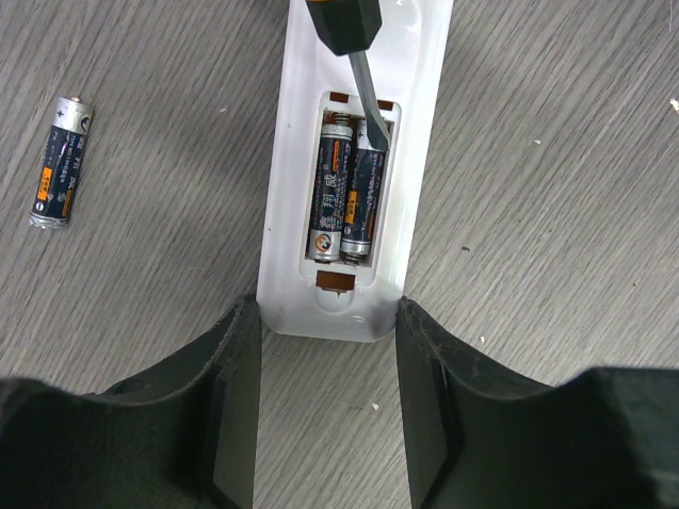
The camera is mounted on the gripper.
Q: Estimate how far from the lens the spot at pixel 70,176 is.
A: 5.2 in
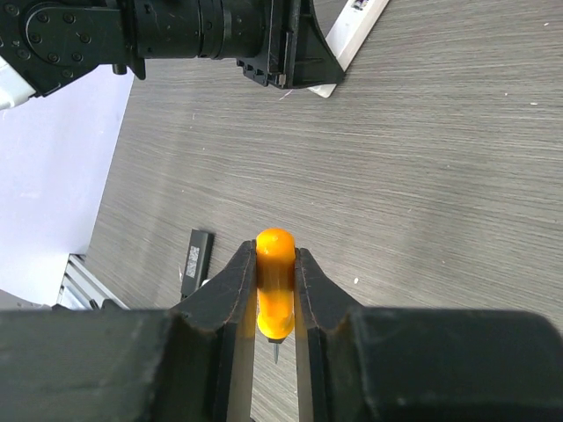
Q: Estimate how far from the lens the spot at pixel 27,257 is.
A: 27.4 in
